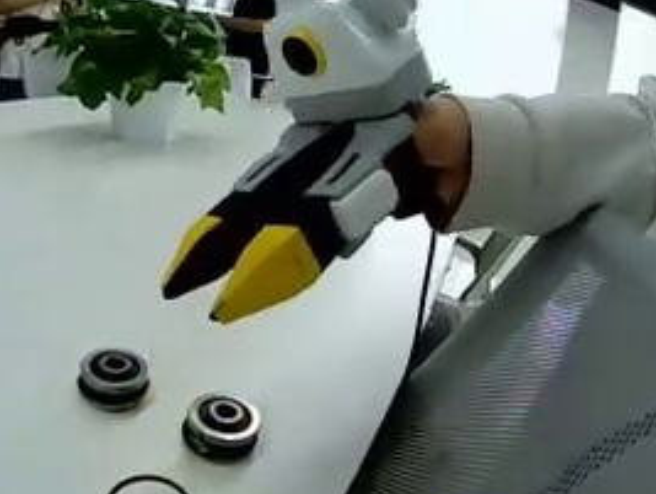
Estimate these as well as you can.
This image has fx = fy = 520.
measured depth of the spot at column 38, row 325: 32.9 cm
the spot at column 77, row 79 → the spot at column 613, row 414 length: 94.4 cm
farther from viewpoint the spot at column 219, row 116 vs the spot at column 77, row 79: the spot at column 219, row 116
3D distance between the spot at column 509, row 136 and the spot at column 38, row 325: 34.6 cm
